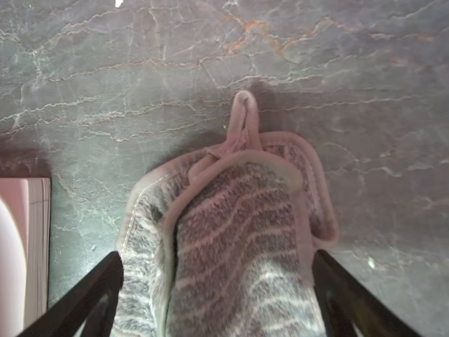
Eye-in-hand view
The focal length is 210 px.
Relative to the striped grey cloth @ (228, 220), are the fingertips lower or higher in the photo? lower
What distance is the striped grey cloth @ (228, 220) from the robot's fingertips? 22 millimetres
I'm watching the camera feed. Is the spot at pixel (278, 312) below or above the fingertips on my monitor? below
